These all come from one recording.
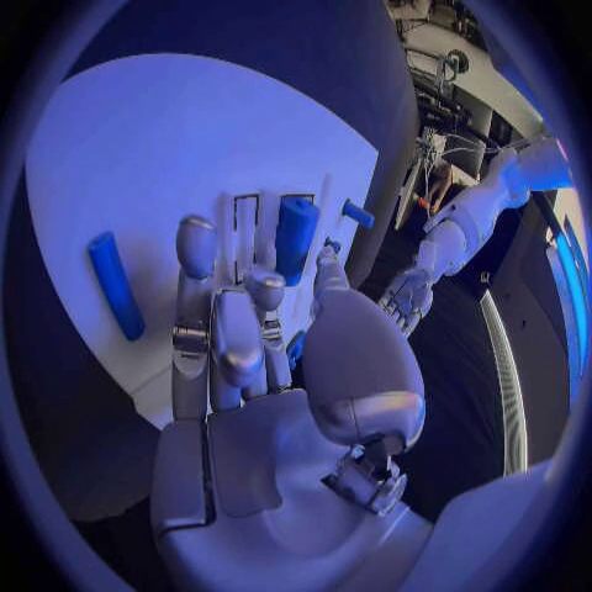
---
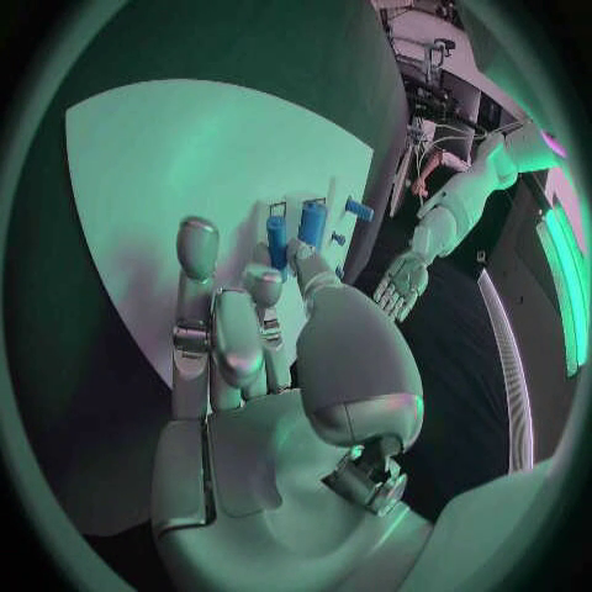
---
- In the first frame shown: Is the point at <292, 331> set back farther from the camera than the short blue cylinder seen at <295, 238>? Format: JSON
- {"answer": true}
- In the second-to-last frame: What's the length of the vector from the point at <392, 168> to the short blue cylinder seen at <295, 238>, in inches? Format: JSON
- {"answer_in": 16}
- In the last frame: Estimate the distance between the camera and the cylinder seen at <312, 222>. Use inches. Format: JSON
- {"answer_in": 6}
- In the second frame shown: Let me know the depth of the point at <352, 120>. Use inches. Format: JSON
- {"answer_in": 7}
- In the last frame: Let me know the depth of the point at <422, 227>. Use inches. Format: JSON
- {"answer_in": 13}
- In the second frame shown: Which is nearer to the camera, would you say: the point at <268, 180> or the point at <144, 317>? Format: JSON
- {"answer": "point at <144, 317>"}
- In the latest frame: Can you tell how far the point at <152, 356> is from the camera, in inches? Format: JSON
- {"answer_in": 4}
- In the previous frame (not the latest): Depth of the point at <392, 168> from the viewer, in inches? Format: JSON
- {"answer_in": 13}
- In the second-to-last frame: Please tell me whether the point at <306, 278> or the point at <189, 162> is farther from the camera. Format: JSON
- {"answer": "point at <306, 278>"}
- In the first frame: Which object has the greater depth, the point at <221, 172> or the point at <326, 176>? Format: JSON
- {"answer": "point at <326, 176>"}
